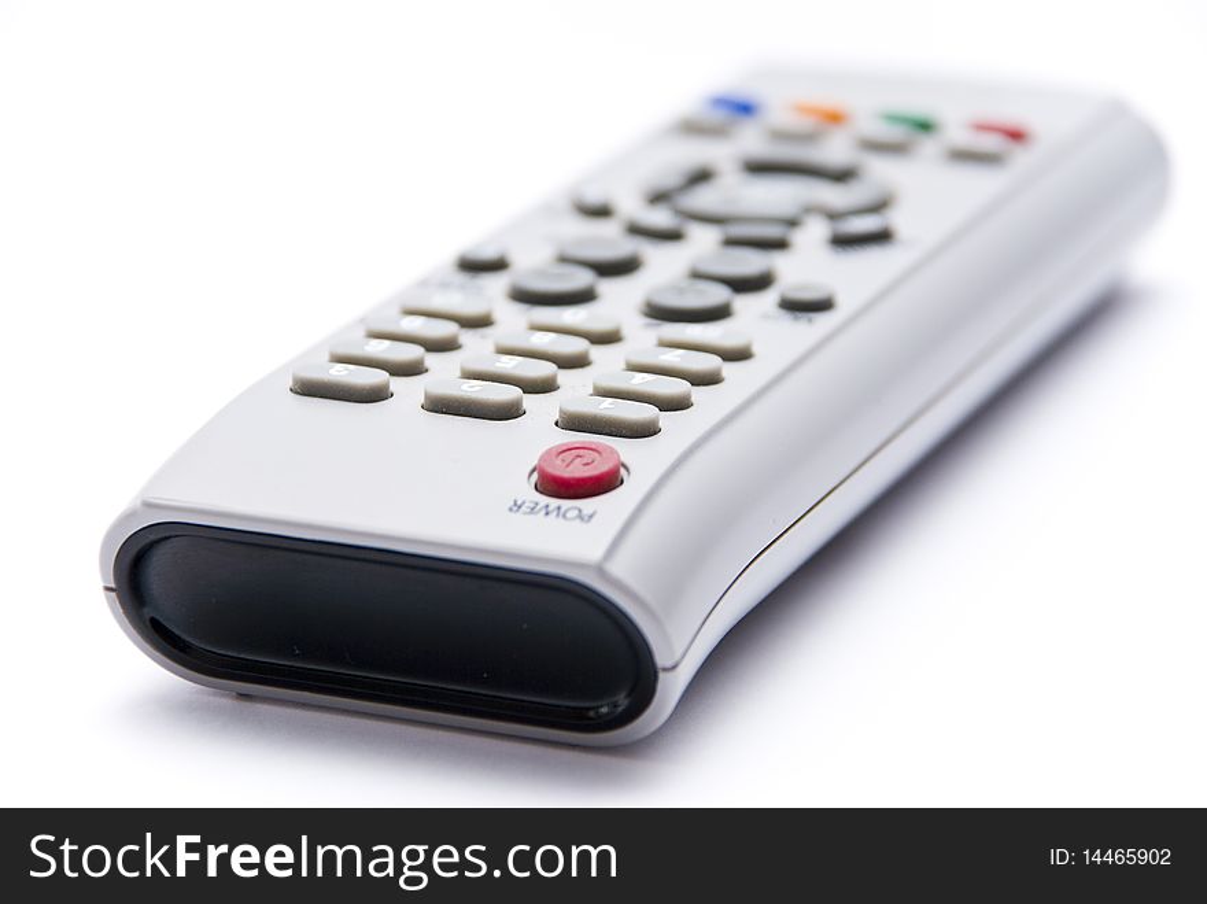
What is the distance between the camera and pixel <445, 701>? 289 mm
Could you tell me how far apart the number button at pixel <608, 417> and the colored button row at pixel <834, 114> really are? 119 mm
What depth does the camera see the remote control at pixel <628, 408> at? 299 mm
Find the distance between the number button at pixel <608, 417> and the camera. 298 mm
